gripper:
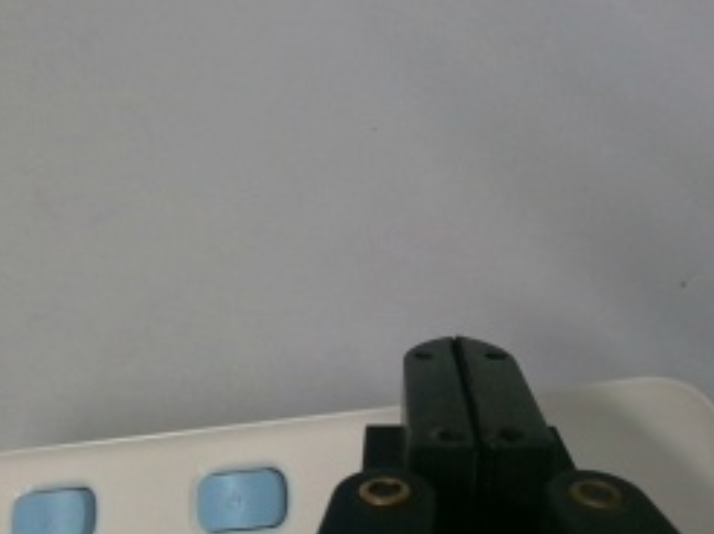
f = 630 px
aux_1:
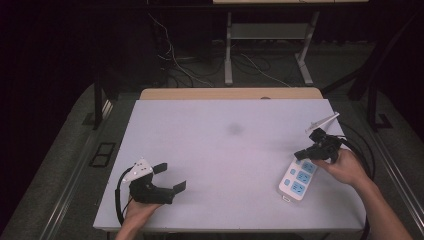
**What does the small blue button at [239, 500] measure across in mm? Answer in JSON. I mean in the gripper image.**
{"result_mm": 11}

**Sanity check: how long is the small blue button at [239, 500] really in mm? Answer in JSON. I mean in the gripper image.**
{"result_mm": 18}

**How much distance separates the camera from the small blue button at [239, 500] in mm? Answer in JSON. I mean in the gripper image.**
{"result_mm": 124}

